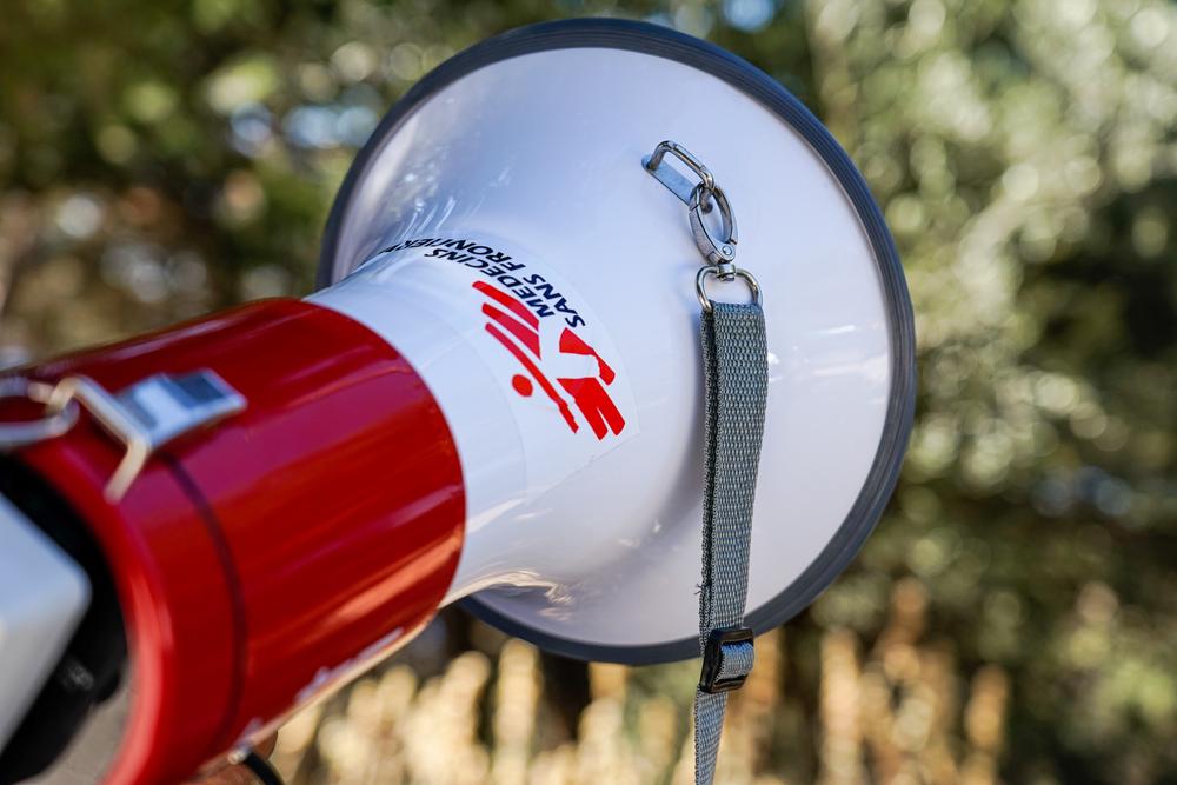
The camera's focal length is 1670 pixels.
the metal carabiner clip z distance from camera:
55.6 cm
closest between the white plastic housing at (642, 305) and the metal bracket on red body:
the metal bracket on red body
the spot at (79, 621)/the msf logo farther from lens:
the msf logo
